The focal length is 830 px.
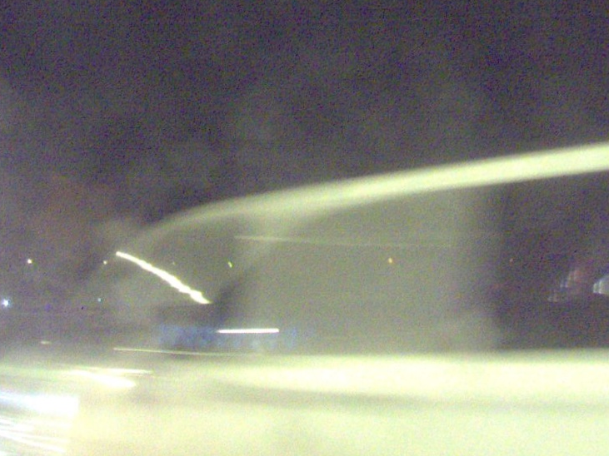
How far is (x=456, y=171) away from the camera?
2877mm

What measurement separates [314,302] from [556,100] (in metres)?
1.01

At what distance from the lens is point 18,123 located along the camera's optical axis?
2.49 m

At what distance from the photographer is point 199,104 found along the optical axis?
2.44 metres

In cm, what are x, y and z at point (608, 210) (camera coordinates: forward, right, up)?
(255, 86, 4)

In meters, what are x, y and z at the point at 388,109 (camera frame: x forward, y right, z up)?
(2.95, 0.28, 0.39)

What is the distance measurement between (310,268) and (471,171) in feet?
2.12

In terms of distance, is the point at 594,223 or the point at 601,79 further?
the point at 594,223

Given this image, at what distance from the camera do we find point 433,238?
271cm

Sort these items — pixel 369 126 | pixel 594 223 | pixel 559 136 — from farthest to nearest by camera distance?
pixel 594 223, pixel 559 136, pixel 369 126

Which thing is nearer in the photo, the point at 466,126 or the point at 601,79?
the point at 601,79

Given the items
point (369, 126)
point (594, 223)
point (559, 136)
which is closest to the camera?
point (369, 126)

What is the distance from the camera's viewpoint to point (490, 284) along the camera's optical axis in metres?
2.90

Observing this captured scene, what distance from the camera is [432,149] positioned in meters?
2.83

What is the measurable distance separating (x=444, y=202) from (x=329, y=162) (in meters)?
0.42

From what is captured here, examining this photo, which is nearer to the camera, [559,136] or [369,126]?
[369,126]

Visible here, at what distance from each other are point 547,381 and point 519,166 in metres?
0.68

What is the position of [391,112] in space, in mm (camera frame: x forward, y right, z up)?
(2807, 271, 362)

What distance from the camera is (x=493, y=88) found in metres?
2.74

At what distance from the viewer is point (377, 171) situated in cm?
305

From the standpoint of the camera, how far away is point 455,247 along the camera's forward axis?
281cm

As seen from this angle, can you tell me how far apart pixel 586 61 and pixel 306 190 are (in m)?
0.90

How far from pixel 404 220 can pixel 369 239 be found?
0.14m
